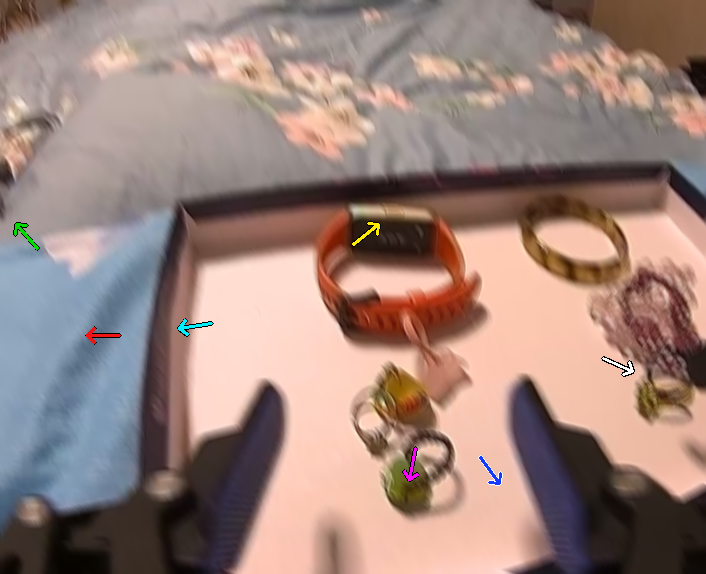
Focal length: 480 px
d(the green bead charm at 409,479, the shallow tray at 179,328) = 11.0 cm
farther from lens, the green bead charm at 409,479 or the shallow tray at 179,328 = the shallow tray
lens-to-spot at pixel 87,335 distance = 19.1 cm
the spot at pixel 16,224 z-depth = 35.0 cm
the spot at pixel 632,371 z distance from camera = 18.2 cm
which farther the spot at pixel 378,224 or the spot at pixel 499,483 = the spot at pixel 378,224
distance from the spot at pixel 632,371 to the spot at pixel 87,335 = 24.0 cm
